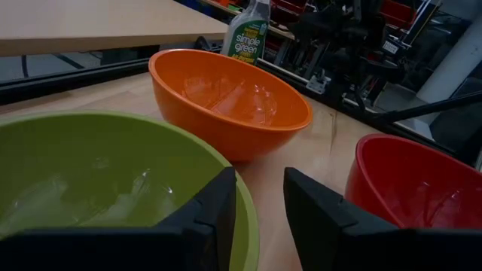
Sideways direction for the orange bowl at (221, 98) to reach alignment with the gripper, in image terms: right.
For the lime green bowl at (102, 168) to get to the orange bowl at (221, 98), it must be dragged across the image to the right.
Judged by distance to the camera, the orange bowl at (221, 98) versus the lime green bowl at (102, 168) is farther.
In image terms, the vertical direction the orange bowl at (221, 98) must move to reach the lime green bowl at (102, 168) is down.
